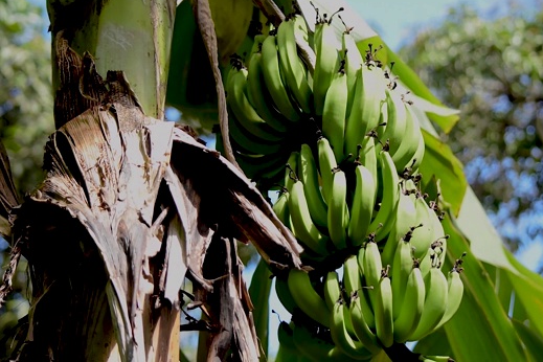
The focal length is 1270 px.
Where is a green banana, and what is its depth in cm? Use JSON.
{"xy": [324, 62], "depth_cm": 180.9}
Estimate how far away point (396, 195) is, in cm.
174.1
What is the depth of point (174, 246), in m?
1.560
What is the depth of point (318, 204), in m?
1.762
